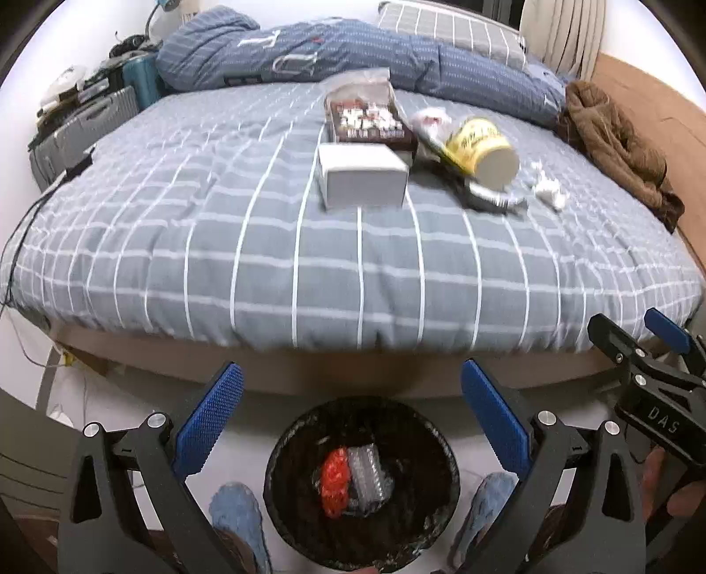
How much distance separates the camera from the surface at (119, 296), in cm?
=> 19.1 cm
34 cm — is the surface at (432, 316) closer than that to the camera? Answer yes or no.
=> yes
i need the depth for the surface at (505, 271)
In cm, please.
=> 20.2 cm
what is distance of the surface at (323, 114) to the camera
In cm, please.
=> 42.2 cm
Give the 3D distance separating the surface at (558, 364) and the surface at (323, 114). In cm, please.
=> 57.8 cm
which of the surface at (479, 180) and the surface at (558, 364) does the camera see from farther away
=> the surface at (558, 364)
For this image, determine the depth of the surface at (504, 198). In cm, please.
=> 24.9 cm
